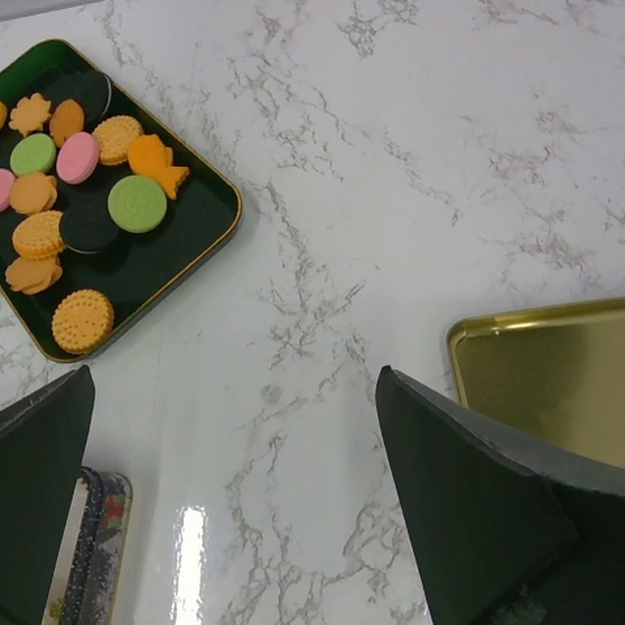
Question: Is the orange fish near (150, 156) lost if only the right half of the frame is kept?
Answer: yes

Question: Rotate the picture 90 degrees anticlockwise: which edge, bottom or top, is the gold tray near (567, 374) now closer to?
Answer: top

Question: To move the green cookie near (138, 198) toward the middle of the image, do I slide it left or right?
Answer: right

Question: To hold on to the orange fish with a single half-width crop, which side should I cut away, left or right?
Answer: right

